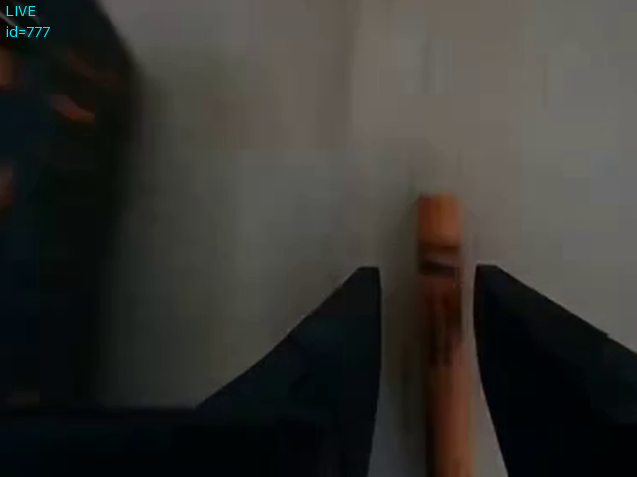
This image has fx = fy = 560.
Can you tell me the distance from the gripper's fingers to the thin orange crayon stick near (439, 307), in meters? 0.005
